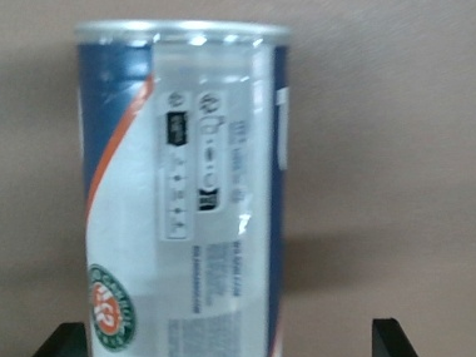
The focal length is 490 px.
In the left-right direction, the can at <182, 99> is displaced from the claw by 11 mm left.
